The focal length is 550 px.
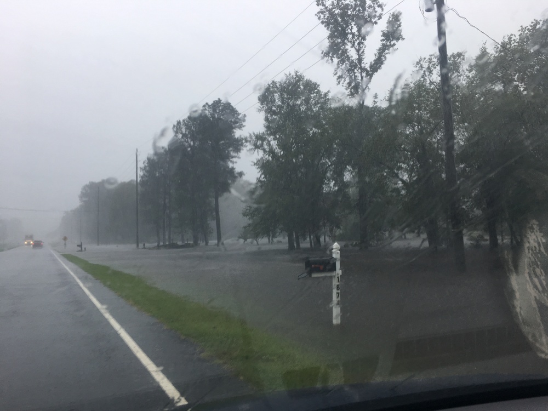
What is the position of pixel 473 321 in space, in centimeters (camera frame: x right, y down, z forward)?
(343, 199, 937)

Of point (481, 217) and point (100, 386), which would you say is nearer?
point (100, 386)

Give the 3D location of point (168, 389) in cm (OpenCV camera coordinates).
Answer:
(-119, 209, 618)

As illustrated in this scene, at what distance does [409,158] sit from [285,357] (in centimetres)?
1293

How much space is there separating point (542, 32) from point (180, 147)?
1581 inches

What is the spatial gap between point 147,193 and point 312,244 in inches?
1833

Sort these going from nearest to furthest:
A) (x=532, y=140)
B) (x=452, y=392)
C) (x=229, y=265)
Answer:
(x=452, y=392), (x=532, y=140), (x=229, y=265)

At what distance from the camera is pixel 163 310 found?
12133mm

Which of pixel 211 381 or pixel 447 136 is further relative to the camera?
pixel 447 136

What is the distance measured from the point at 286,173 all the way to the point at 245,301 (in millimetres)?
17864

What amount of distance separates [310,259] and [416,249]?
1161cm

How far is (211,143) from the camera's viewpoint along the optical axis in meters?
48.0

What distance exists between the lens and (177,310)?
470 inches

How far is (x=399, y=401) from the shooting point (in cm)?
430

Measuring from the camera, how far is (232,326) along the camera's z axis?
988 centimetres

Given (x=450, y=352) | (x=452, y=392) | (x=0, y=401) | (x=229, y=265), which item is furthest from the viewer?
(x=229, y=265)

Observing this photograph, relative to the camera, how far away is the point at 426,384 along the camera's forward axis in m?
4.74

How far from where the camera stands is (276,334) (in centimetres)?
933

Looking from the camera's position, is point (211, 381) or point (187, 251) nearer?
point (211, 381)

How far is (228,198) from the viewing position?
51.5 m

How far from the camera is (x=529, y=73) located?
17.1 meters

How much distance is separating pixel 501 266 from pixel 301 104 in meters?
22.4

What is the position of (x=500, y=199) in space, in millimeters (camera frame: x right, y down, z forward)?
(6923, -193, 16672)
